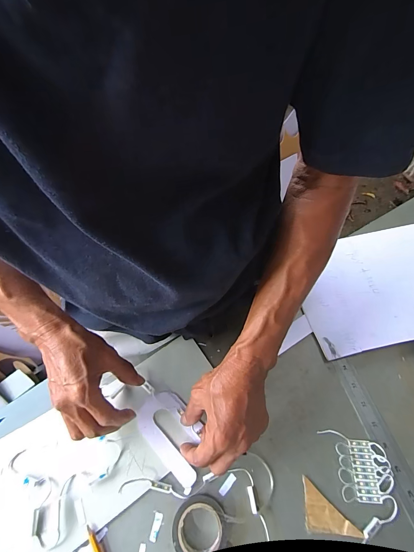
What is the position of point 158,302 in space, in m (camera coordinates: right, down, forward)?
(-0.050, 0.027, 0.292)

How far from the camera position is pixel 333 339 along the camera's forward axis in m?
0.42

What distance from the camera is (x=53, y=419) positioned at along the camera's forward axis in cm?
38.2

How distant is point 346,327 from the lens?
0.43 metres

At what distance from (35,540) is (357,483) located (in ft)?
1.24

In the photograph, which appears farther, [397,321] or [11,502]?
[397,321]

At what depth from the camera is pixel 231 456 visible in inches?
12.04

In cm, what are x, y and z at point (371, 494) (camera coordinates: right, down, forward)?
(19.4, 25.8, 33.4)

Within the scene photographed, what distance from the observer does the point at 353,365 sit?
1.350ft

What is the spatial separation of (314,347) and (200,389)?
0.659ft

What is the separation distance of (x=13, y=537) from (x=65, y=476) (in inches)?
2.81

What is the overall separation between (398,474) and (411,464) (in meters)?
0.02

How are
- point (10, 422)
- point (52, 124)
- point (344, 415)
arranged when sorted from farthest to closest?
point (10, 422) → point (344, 415) → point (52, 124)

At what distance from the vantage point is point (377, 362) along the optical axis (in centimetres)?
41.3

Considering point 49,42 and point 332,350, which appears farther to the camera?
point 332,350

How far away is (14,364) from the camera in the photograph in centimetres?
107.8

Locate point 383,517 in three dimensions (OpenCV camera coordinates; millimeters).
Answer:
(202, 277, 324)

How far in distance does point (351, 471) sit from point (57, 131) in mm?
455

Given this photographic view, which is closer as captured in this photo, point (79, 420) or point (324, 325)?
point (79, 420)

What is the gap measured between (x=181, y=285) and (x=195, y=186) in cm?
9.1

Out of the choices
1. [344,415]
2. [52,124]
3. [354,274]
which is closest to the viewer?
[52,124]

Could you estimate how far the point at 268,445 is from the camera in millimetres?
366

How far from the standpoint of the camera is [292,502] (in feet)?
1.09
